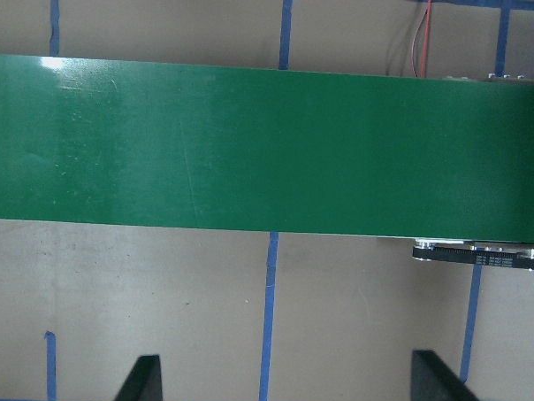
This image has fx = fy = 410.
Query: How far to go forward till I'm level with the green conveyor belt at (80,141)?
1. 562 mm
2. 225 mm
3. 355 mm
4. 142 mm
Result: 2
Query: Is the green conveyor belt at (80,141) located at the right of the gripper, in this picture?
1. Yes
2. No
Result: 2
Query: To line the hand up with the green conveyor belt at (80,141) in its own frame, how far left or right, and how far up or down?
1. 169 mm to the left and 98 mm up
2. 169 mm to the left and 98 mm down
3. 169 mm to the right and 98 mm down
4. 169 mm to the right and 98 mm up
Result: 1
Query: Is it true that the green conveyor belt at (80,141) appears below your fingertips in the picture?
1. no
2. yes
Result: 1
